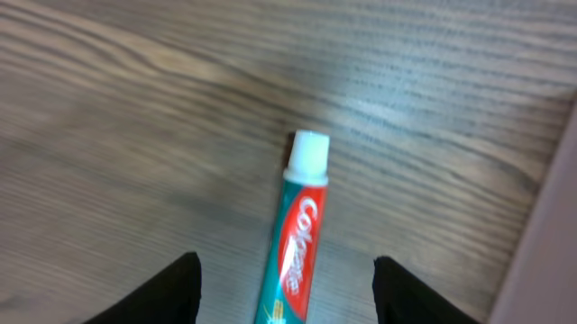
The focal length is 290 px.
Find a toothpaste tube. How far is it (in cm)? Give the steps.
Position in the image: (283, 301)
Opposite edges: (275, 226), (319, 233)
Apparent span = √((319 - 275)² + (233 - 226)²) = 45 px
Real span ≈ 2.1 cm
Distance from the camera = focal length × real span / apparent span = 290 × 2.1 / 45 = 13.5 cm
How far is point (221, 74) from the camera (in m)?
0.147
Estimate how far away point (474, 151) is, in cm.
14.5
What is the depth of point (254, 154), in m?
0.151
